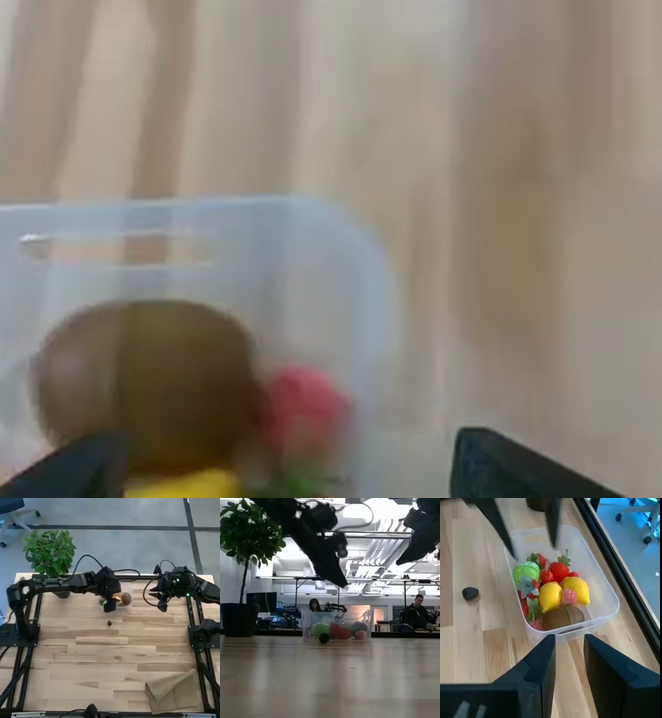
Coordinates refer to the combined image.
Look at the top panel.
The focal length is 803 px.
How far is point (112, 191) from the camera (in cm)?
29.5
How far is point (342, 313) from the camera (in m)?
0.266
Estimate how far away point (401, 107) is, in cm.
29.4
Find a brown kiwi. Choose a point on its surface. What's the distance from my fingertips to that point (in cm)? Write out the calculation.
Where the fingertips would meet: at (307, 471), depth: about 11.0 cm
Brown kiwi: at (154, 372), depth: about 21.2 cm
Forward = object depth - fingertip depth = 21.2 - 11.0 = 10.2 cm
Right of the fingertips: about -3.1 cm
Down from the fingertips: about -0.8 cm
Straight-line distance = sqrt(forward^2 + right^2 + down^2) = sqrt(10.2^2 + (-3.1)^2 + (-0.8)^2) = 10.7 cm
